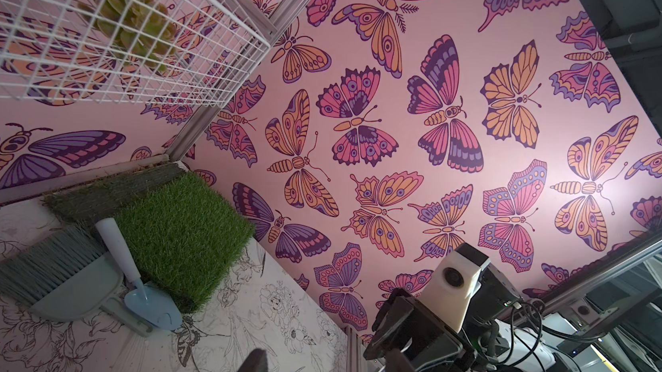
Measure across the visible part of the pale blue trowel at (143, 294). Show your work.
Physical span ≈ 17.8 cm
Edge pixels: (99, 234), (169, 330)
Apparent span = √((169 − 99)² + (330 − 234)²) = 119 px
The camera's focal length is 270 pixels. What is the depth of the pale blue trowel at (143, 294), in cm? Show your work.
Depth = focal length × physical span / apparent span = 270 × 17.8 / 119 = 40.4 cm
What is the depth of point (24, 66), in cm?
30.3
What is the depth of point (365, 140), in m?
0.71
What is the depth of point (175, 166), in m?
0.70
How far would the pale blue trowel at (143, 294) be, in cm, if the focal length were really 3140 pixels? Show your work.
Depth = focal length × physical span / apparent span = 3140 × 17.8 / 119 = 469.7 cm
